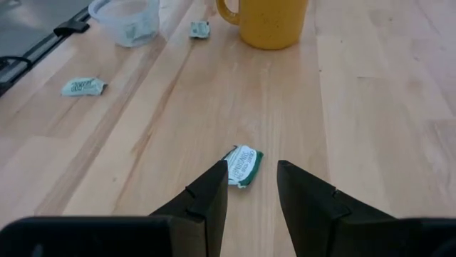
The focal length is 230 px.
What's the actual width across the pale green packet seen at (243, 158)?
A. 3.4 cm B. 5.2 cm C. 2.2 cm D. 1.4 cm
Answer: A.
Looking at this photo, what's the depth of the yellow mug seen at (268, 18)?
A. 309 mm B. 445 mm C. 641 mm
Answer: A.
